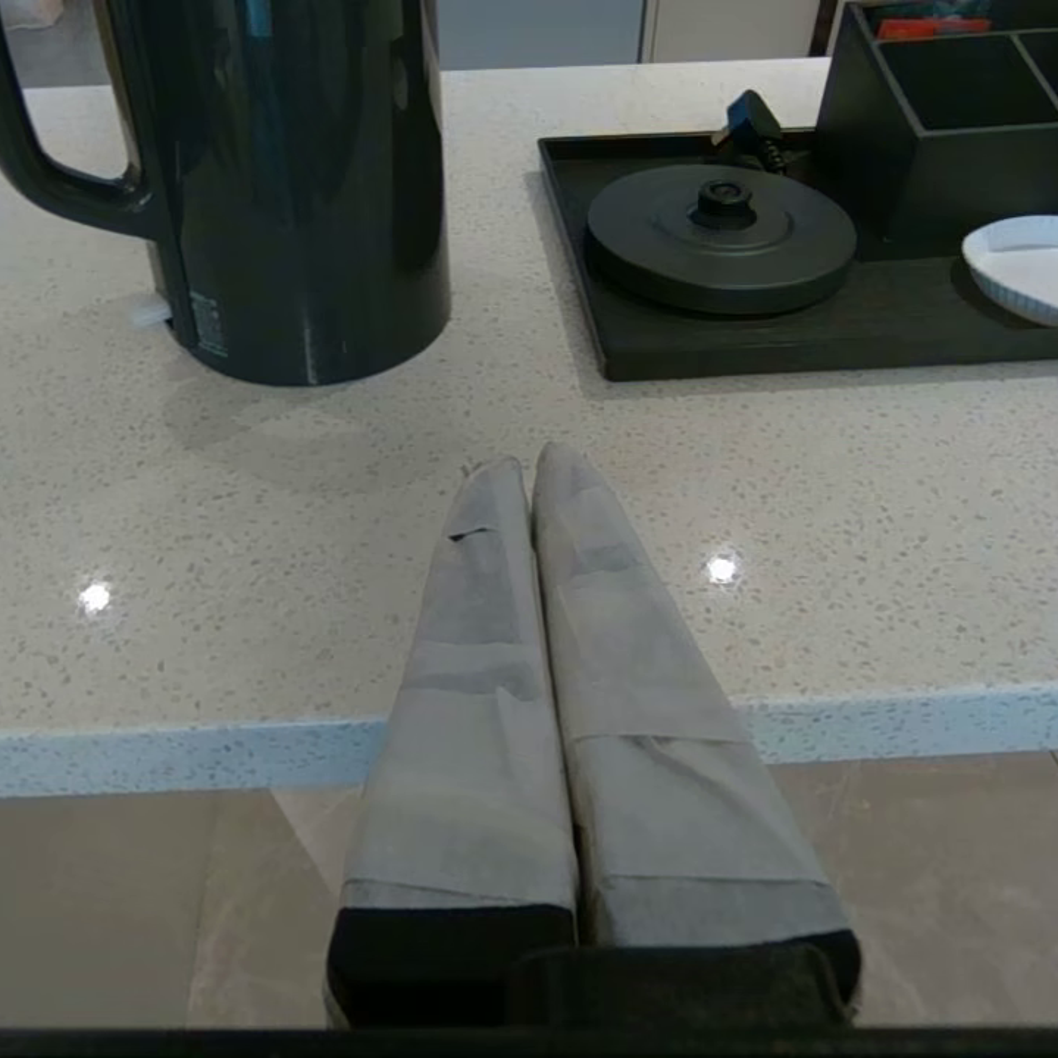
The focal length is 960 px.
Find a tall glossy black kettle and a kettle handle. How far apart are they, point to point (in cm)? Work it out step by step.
Tall glossy black kettle: pixel (279, 193), depth ≈ 36.7 cm
Kettle handle: pixel (109, 203), depth ≈ 36.3 cm
Difference across the image ≈ 6.5 cm
Depth difference = 36.7 − 36.3 = 0.4 cm
Straight-line distance = √(difference across the image² + depth difference²) = √(6.5² + 0.4²) = 6.5 cm
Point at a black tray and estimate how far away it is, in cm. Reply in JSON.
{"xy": [905, 318], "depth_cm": 46.7}
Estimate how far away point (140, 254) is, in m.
0.54
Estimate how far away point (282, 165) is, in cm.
36.1
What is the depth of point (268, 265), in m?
0.39
